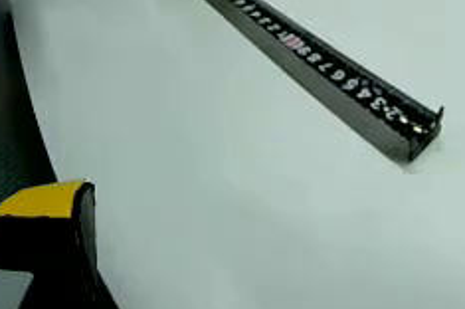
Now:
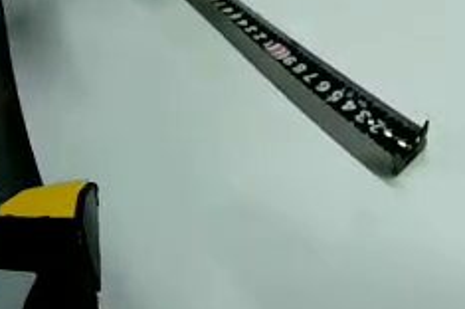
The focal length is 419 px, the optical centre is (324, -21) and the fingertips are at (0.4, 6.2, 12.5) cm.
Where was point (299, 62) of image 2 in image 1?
[314, 52]
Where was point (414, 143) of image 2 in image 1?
[429, 129]
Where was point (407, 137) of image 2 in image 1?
[423, 123]
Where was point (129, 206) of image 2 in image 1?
[129, 204]
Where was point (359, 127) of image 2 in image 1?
[375, 114]
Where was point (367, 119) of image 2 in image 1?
[382, 106]
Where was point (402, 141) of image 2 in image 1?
[418, 127]
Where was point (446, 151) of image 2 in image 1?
[458, 139]
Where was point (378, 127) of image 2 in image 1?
[394, 114]
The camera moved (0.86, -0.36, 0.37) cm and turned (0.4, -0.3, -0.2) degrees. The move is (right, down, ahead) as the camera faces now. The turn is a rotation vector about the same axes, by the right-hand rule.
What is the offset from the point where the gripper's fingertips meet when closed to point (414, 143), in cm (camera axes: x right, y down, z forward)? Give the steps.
In image 1: (429, 129)
Lens distortion: too large to triangulate
Depth: about 18.3 cm
Right of the camera: about 4.2 cm
Down from the camera: about 7.7 cm
Offset = (right, down, depth) - fingertips = (4.2, 7.7, 18.3) - (0.4, 6.2, 12.5) = (3.8, 1.5, 5.8) cm
Between the fingers? no
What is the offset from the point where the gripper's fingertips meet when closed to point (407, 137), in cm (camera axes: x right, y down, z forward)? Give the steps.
In image 1: (423, 123)
Lens distortion: noticeable, but triangulation still works here
Without the rotation = (423, 123) rotated by (-0.4, 0.3, 0.2) degrees = (425, 127)
Disparity in x = 425 - 407 = 18 px
Pixels from centre = 425 - 324 = 101 px
Depth = (focal length * move right - pixels from centre * move ahead) / disparity = (419 * 0.86 - 101 * 0.37) / 18 = (360.34 - 37.37) / 18 = 322.97 / 18 = 17.9 cm
Right of the camera: about 3.8 cm
Down from the camera: about 7.2 cm
Offset = (right, down, depth) - fingertips = (3.8, 7.2, 17.9) - (0.4, 6.2, 12.5) = (3.4, 1.0, 5.4) cm
Between the fingers? no
